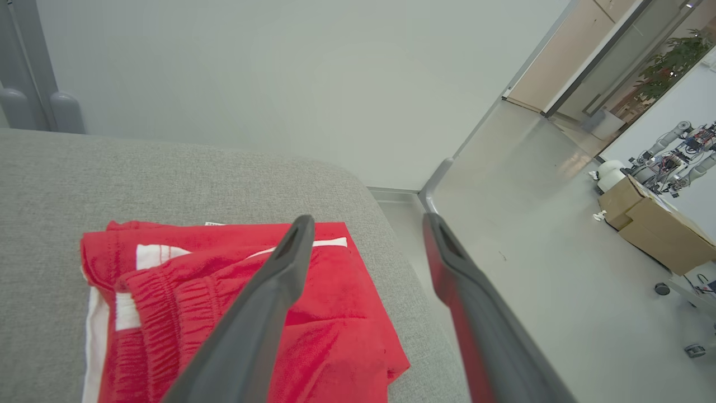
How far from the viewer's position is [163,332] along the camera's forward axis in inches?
6.01

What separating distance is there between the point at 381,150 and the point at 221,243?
67.3 cm

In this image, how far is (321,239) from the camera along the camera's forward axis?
0.27 m

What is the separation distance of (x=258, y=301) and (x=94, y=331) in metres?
0.17

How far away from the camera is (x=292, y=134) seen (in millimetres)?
687

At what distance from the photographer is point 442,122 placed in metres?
0.83

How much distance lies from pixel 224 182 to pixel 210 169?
0.083ft

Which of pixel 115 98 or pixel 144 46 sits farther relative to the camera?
pixel 115 98

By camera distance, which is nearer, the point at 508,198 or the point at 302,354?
the point at 302,354

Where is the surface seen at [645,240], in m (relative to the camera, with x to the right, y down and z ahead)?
(1.847, 0.247, 1.698)

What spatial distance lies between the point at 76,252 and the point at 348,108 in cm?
59.3

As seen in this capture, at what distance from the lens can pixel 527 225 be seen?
4.492 feet

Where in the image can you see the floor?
[531, 234]

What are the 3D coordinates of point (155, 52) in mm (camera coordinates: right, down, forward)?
(-357, -262, 464)

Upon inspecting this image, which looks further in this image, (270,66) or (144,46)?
(270,66)

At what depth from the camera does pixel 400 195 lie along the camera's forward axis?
104.3cm

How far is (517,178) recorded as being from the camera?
68.04 inches

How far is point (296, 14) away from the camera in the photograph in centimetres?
49.6
